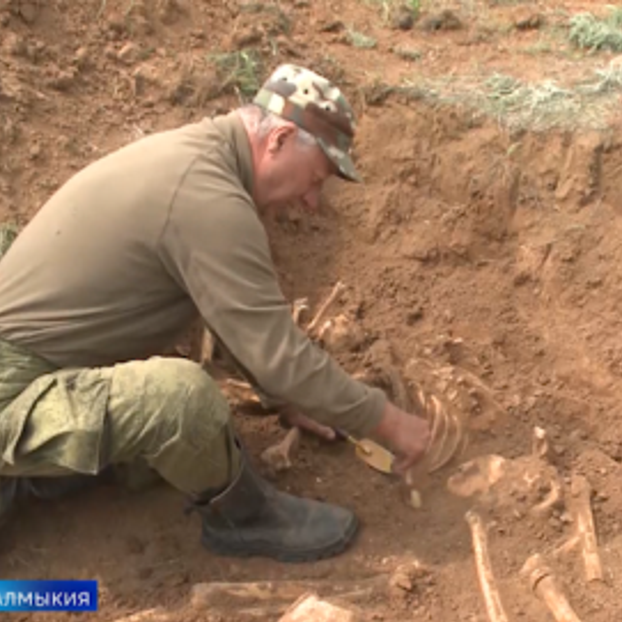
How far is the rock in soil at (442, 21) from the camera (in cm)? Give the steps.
Edge pixels: (417, 26), (462, 22)
Real span ≈ 25.3 cm
Span in the image = sqrt((462 - 417)^2 + (26 - 22)^2) = 45 px
Focal length ≈ 1010 px
Depth = focal length * real span / span in the image = 1010 * 25.3 / 45 = 567.8 cm
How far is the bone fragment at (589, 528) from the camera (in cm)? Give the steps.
Edge pixels: (578, 475), (593, 581)
Real span ≈ 36.4 cm
Span in the image = sqrt((593 - 578)^2 + (581 - 475)^2) = 107 px
Depth = focal length * real span / span in the image = 1010 * 36.4 / 107 = 343.6 cm
